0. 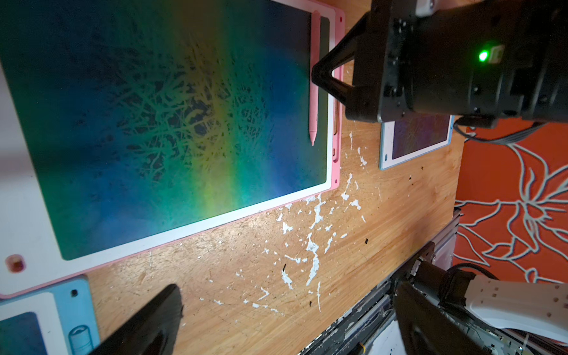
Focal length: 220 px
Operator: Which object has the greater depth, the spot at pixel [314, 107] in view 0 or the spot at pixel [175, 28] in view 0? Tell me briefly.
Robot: The spot at pixel [314, 107] in view 0 is further.
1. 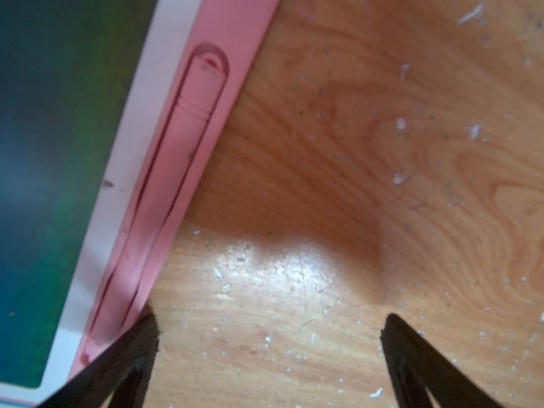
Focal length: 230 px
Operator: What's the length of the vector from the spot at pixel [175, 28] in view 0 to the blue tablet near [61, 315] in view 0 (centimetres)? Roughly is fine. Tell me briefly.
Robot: Best guess: 19 centimeters.
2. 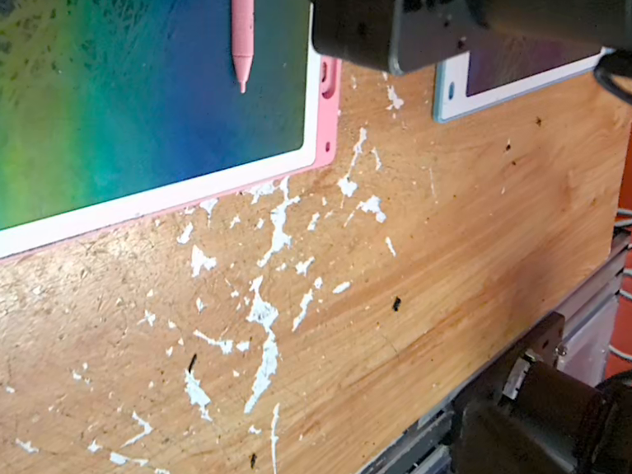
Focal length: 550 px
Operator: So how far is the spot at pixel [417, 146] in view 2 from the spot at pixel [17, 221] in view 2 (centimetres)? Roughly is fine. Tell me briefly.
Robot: Somewhere around 25 centimeters.
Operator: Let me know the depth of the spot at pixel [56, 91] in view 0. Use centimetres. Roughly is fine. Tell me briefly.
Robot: Roughly 12 centimeters.
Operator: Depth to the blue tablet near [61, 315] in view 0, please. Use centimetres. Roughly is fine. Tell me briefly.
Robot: I'd estimate 14 centimeters.
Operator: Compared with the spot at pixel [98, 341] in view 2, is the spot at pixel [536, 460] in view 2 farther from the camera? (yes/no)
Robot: no
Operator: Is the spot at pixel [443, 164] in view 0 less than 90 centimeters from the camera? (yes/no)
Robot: yes
